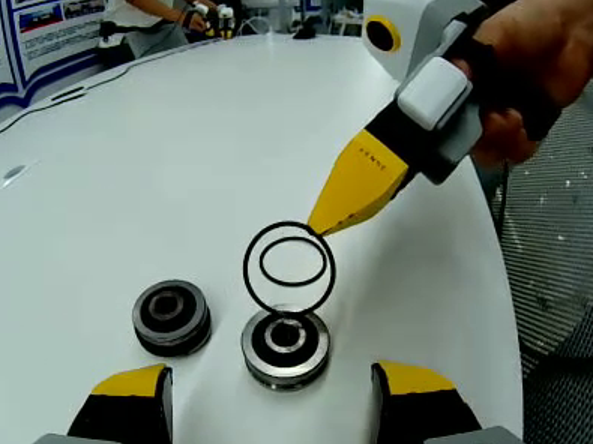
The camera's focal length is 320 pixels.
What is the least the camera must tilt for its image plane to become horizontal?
51°
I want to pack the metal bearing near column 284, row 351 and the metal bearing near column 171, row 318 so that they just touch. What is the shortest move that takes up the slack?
22 millimeters
